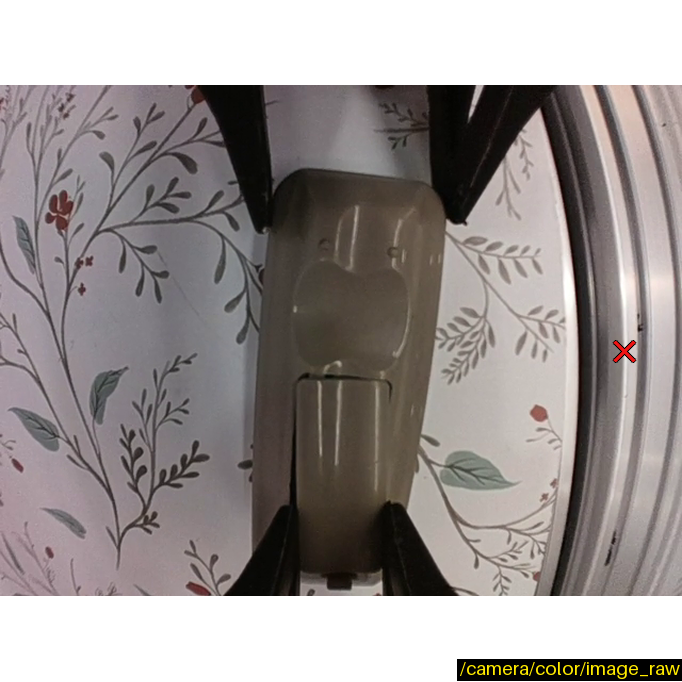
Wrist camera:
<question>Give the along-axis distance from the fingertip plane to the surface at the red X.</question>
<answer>4 centimeters</answer>
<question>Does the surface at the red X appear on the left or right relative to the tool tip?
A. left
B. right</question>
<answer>B</answer>
